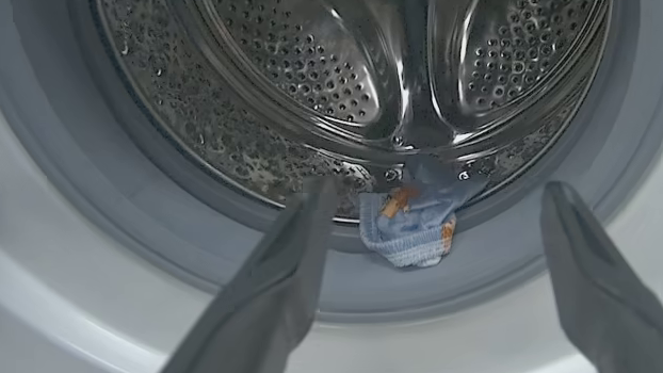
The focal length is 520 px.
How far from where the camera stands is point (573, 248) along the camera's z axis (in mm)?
77

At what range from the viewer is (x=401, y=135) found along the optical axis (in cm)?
65.3

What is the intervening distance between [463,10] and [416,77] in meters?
0.107

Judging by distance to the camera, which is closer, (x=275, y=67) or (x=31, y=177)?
(x=31, y=177)

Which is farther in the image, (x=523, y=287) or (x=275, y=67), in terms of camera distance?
(x=275, y=67)

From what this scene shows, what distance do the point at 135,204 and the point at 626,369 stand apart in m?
0.291

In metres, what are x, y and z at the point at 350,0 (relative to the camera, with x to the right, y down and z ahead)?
(0.019, -0.206, 0.579)

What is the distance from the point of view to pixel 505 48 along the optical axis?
0.539m

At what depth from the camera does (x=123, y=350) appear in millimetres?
371

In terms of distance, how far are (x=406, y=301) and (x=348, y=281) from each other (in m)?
0.040

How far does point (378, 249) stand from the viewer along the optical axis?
1.119 feet

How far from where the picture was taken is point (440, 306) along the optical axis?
30.8 centimetres

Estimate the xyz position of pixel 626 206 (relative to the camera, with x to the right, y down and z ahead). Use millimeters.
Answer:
(150, 12, 247)

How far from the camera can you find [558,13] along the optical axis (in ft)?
1.626

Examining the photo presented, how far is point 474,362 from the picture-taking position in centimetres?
33.2

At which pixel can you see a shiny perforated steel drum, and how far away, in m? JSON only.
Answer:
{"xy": [286, 22], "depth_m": 0.613}

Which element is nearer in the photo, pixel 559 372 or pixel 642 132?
pixel 642 132

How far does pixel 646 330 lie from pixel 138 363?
0.359 metres
